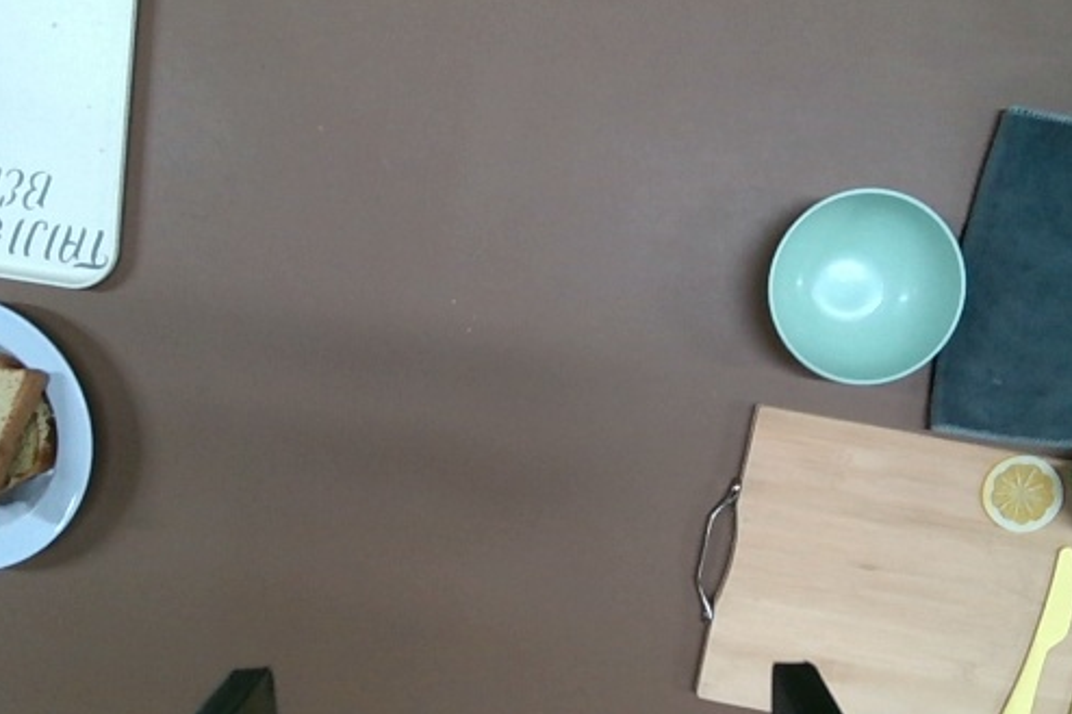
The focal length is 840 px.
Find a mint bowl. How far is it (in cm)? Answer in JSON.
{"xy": [869, 276], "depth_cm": 60.5}
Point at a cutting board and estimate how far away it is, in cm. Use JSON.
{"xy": [873, 574], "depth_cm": 63.4}
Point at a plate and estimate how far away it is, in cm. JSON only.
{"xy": [40, 508], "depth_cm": 65.2}
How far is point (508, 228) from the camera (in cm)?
62.9
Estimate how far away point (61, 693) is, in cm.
70.0
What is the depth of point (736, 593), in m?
0.644
